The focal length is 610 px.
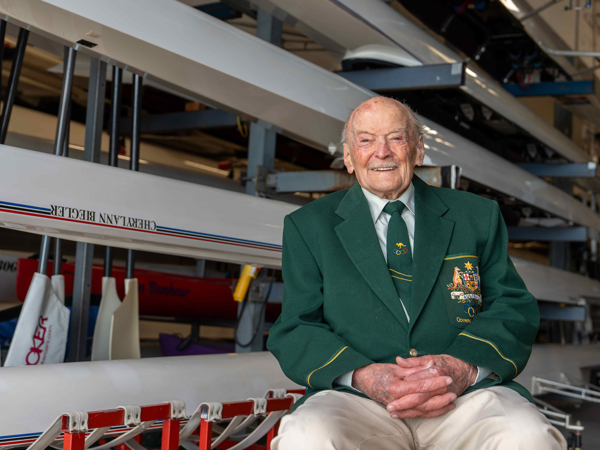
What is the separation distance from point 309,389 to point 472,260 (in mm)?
496

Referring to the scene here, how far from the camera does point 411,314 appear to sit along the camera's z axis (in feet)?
4.55

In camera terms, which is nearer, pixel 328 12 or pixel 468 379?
pixel 468 379

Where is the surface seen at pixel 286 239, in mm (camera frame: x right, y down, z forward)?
(-33, 37, 1509)

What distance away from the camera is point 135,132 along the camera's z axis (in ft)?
9.69

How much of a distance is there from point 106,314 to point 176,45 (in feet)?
4.05

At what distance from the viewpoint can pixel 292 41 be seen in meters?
4.95

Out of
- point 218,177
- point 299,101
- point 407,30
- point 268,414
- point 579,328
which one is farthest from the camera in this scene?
point 579,328

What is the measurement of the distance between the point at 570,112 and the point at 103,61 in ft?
17.2

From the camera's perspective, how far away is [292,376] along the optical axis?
4.55 feet

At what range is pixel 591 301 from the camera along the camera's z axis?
5.89 metres

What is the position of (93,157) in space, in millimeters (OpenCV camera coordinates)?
(-914, -301, 2677)

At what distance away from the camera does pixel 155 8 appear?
227 cm

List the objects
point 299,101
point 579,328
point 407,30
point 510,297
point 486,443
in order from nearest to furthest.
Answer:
point 486,443
point 510,297
point 299,101
point 407,30
point 579,328

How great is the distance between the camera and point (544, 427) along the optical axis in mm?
1164

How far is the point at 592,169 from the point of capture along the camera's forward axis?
4969 mm

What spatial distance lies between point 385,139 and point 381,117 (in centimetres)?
6

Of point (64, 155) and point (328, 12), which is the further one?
point (328, 12)

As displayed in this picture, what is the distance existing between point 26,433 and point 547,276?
13.1 ft

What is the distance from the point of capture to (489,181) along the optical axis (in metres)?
3.81

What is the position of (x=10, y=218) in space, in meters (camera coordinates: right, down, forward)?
(-0.93, -0.02, 1.94)

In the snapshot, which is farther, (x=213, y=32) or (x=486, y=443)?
(x=213, y=32)

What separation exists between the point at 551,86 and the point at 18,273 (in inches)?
158
